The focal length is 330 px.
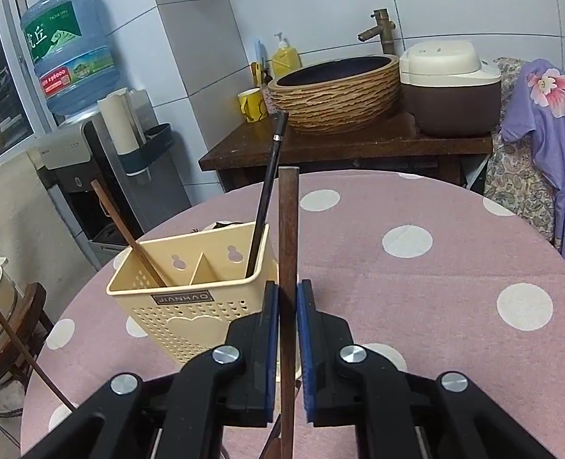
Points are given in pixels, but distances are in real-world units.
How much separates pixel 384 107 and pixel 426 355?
25.65 inches

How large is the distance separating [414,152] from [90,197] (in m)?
0.978

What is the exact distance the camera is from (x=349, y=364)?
0.239ft

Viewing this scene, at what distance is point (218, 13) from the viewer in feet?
3.188

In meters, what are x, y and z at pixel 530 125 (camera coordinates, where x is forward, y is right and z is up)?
(0.504, 0.506, 0.202)

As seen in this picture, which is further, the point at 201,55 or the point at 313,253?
the point at 201,55

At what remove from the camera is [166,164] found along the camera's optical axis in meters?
1.047

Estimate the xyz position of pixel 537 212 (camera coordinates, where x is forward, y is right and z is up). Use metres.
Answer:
(0.587, 0.581, 0.027)

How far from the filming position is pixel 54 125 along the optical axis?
95.5 cm

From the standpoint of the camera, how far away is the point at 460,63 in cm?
51.8

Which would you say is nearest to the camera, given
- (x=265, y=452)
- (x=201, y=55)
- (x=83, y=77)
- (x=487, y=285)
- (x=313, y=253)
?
(x=265, y=452)

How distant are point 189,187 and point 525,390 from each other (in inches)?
43.57

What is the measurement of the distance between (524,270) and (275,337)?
0.377 m

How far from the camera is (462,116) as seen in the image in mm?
578

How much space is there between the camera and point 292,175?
0.116m

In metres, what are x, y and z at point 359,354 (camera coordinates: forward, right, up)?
(0.075, 0.019, -0.031)

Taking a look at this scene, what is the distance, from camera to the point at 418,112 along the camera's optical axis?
638mm

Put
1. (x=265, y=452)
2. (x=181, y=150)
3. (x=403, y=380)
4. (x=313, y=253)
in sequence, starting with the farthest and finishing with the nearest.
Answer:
1. (x=181, y=150)
2. (x=313, y=253)
3. (x=265, y=452)
4. (x=403, y=380)

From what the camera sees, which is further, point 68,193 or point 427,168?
point 68,193

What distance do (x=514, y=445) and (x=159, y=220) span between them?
42.96 inches

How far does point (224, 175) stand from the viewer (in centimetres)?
103.1

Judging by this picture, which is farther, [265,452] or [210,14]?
[210,14]

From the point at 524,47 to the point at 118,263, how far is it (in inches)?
51.87
